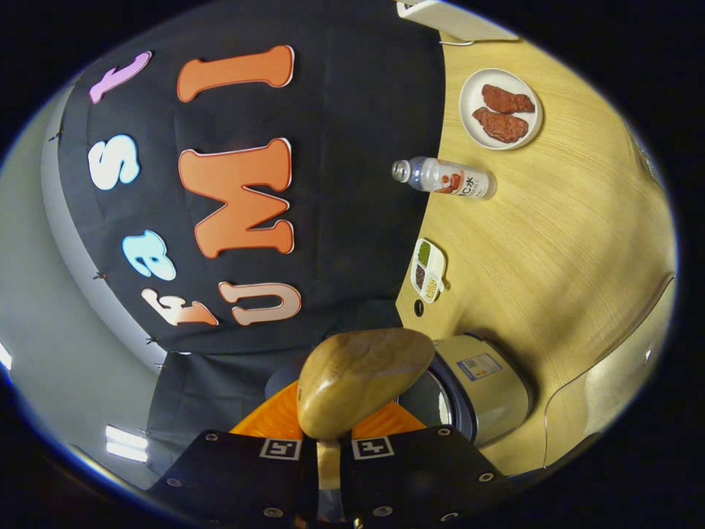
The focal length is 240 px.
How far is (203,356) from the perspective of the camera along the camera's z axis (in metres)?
0.933

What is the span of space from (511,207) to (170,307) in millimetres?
1163

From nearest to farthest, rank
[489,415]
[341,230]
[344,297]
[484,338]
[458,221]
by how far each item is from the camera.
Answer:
[489,415] → [484,338] → [458,221] → [341,230] → [344,297]

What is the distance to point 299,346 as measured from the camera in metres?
1.004

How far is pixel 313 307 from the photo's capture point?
0.874m

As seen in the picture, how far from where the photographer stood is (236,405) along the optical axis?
795 millimetres

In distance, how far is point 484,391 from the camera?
0.707ft

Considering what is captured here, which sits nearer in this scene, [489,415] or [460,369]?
[489,415]

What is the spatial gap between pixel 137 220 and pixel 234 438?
807 mm

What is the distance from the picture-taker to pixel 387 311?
0.910 m

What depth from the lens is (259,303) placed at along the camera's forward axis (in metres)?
0.817

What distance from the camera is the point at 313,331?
972 millimetres

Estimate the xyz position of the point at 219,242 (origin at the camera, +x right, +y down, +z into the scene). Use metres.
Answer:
(-0.392, -0.076, 0.617)

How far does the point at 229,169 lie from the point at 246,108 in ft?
0.604

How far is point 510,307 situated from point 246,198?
0.655m

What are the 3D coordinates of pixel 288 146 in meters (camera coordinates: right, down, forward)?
(-0.140, -0.317, 0.476)

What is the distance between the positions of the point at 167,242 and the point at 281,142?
19.83 inches

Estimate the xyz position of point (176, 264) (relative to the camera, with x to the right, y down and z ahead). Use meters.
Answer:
(-0.589, -0.005, 0.635)

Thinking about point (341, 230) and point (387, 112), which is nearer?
point (387, 112)

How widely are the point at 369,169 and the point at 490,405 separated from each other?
592mm

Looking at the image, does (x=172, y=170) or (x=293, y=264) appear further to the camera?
(x=293, y=264)

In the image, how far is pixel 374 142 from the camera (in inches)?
19.78

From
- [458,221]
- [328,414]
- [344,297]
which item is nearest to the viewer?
[328,414]
